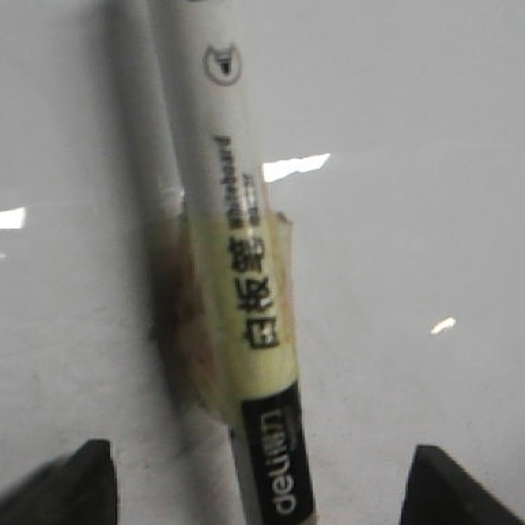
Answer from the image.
gripper-frame up/down to the marker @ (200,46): 0.072 metres up
the marker forward offset from the jaw tips along the gripper's axis: 0.019 metres
